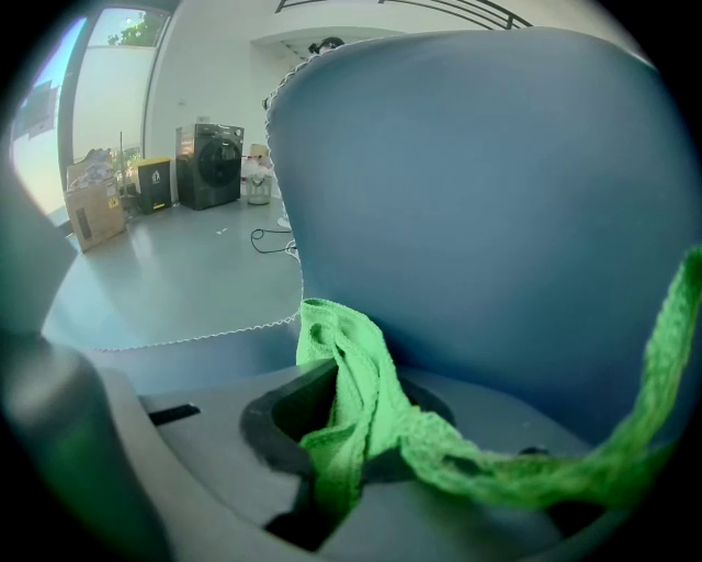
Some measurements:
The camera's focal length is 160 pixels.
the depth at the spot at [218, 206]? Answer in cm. About 140.7 cm.
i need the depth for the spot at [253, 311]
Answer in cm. About 64.0 cm.
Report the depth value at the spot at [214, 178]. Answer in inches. About 49.2 in.
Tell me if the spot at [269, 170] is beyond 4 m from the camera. No.
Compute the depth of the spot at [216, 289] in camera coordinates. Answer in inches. About 26.0 in.
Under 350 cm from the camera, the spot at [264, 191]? Yes.
